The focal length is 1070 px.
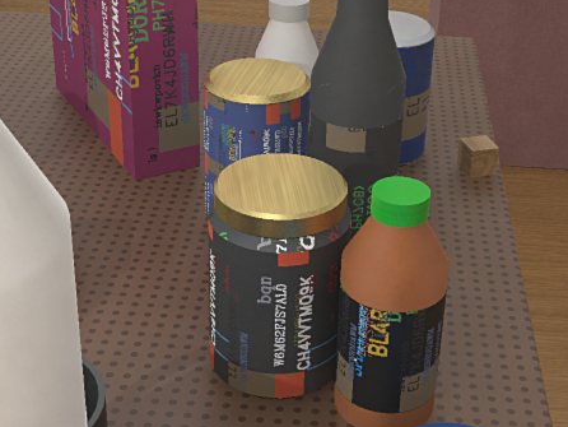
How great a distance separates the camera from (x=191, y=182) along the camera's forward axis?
82.8 cm

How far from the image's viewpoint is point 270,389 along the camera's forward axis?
60.2 centimetres

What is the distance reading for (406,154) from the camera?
0.850 meters

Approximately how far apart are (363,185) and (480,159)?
7.73 inches

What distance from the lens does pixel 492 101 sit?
8.084ft

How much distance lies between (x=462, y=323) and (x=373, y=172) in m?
0.111

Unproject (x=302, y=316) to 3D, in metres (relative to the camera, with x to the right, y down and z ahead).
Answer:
(0.010, 0.055, 0.579)

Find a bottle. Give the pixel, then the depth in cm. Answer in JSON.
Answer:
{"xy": [391, 312], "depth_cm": 54.8}

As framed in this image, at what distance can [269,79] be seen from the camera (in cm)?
72.9

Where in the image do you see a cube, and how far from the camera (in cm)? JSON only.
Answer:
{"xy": [478, 156], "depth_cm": 83.7}

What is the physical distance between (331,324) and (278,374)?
0.132ft

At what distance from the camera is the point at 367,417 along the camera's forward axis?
58.6 centimetres

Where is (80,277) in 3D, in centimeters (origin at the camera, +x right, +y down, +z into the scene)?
(-13.4, 4.2, 71.5)

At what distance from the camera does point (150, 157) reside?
825 millimetres

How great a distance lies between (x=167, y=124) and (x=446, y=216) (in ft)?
0.730

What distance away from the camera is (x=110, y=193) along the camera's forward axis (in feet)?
2.664
